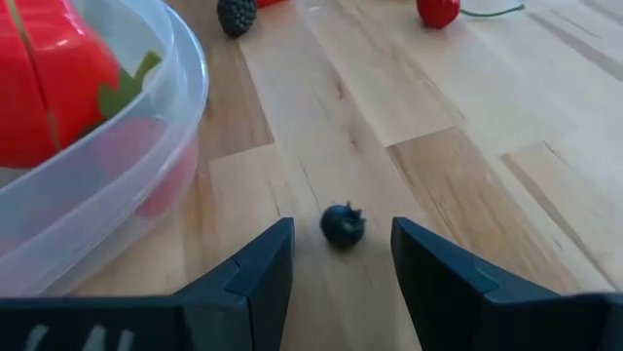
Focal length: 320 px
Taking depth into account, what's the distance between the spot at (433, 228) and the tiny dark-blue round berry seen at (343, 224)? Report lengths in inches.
1.3 inches
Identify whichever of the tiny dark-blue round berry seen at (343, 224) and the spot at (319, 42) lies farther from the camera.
The spot at (319, 42)
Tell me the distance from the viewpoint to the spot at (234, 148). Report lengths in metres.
0.137 metres
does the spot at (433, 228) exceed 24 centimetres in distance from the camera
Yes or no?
No
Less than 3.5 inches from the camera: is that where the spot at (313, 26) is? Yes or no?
No
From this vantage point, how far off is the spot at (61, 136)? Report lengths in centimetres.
10.1 centimetres
